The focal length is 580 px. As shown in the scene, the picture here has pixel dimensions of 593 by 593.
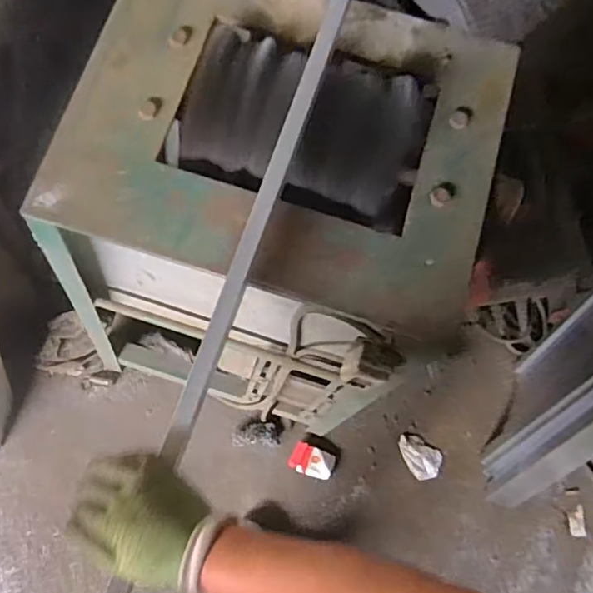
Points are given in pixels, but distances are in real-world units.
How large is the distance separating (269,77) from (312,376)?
518 mm

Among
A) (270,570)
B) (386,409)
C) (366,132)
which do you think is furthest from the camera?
(386,409)

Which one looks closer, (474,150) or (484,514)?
(474,150)

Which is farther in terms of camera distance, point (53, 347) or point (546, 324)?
point (546, 324)

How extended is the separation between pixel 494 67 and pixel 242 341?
0.563 meters

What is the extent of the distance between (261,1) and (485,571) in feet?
4.183

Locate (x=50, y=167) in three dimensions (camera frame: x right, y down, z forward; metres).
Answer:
(-0.329, -0.171, 0.754)

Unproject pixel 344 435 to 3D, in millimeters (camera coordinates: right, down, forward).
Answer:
(112, 342, 1420)

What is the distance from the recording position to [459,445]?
1476mm

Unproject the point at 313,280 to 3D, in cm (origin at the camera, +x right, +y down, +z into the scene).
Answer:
(1.9, -1.8, 77.7)

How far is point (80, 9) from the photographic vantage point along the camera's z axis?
4.712 ft

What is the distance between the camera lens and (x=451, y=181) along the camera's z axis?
850 millimetres

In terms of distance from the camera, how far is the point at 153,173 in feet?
2.519

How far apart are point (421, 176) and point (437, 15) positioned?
0.915 metres

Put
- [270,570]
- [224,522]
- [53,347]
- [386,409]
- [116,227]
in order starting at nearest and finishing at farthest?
[270,570]
[224,522]
[116,227]
[53,347]
[386,409]

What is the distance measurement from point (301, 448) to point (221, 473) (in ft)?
0.690

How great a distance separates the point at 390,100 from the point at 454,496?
1001 millimetres

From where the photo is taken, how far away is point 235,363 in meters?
1.227

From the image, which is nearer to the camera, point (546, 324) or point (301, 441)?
point (301, 441)

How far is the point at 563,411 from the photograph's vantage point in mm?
1296

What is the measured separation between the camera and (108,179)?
744mm

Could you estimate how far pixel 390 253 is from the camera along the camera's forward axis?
0.801 meters

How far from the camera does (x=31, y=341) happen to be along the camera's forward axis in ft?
4.231
